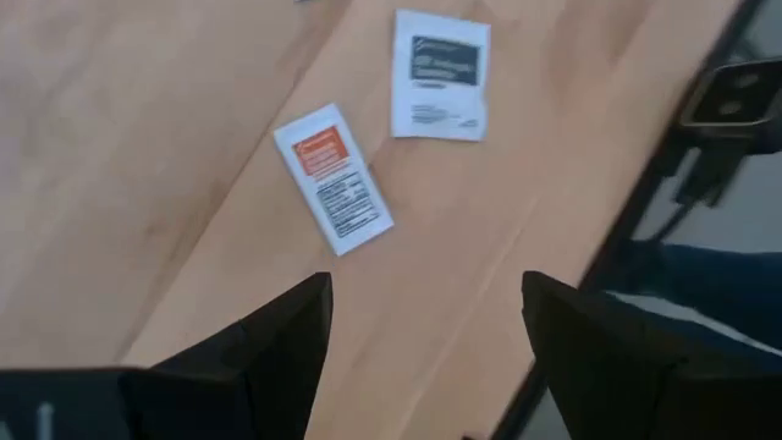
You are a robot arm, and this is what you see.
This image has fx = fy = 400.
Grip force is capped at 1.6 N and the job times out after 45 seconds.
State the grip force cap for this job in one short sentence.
The grip force is capped at 1.6 N.

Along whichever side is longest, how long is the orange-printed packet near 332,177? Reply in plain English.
Lengthwise, the orange-printed packet near 332,177 comes in at around 6.4 cm.

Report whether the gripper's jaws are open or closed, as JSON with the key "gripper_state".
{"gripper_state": "open"}

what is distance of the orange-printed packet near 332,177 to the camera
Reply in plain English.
The range from the camera to the orange-printed packet near 332,177 is 18.2 cm.

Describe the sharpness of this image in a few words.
Soft and slightly blurry

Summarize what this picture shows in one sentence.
Two small white packets, one with an orange panel and one with a dark panel, lie on a wooden surface beneath the dark jaws of a gripper.

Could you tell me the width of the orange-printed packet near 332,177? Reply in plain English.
The breadth of the orange-printed packet near 332,177 is about 3.2 cm.

